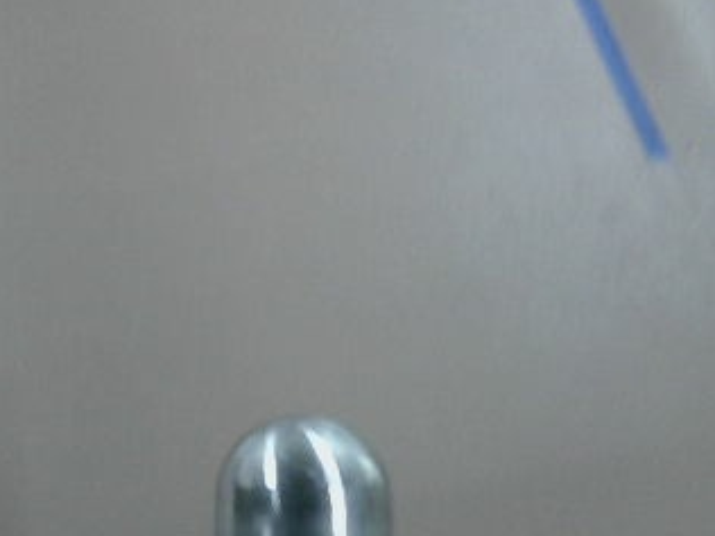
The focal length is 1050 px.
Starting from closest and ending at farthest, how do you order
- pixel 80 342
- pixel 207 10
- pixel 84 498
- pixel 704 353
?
pixel 84 498 → pixel 80 342 → pixel 704 353 → pixel 207 10

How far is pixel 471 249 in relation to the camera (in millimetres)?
440

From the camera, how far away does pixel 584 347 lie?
0.426 m

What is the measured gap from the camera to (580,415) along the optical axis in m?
0.413

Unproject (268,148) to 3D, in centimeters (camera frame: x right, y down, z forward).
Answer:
(-3.8, -5.2, 45.0)

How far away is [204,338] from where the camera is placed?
0.408 m

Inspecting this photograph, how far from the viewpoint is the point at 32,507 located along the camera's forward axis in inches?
14.59

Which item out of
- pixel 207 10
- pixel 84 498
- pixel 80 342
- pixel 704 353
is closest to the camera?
pixel 84 498

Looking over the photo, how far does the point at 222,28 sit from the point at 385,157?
0.098 metres

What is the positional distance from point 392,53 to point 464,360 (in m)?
0.149

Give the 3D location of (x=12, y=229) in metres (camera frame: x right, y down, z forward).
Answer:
(-0.141, -0.016, 0.418)

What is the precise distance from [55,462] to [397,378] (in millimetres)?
133

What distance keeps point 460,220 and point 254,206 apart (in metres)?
0.086

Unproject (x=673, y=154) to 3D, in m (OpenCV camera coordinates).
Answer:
(0.135, -0.049, 0.472)

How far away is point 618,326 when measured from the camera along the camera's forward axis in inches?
17.01

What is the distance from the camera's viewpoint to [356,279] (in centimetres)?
42.7

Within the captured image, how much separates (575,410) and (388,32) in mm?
190

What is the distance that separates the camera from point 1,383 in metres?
0.389

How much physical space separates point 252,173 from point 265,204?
0.054ft

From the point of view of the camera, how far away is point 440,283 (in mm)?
431

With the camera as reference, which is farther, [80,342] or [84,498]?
[80,342]

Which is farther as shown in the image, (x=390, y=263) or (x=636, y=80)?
(x=636, y=80)

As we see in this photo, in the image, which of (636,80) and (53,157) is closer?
(53,157)
